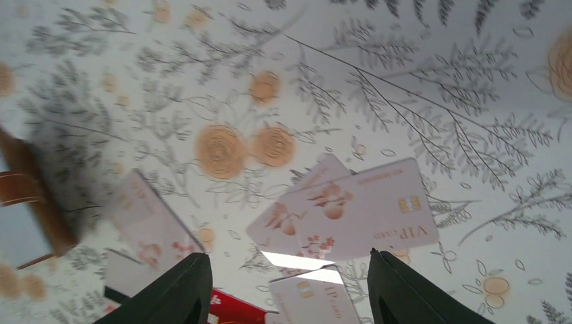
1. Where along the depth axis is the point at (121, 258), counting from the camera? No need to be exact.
25cm.
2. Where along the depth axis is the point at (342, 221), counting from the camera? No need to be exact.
19cm.
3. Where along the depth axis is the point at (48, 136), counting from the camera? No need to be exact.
25cm.
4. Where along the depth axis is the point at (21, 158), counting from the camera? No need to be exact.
23cm.
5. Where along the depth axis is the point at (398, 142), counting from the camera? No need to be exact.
17cm.
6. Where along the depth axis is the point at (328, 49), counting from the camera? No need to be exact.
17cm.
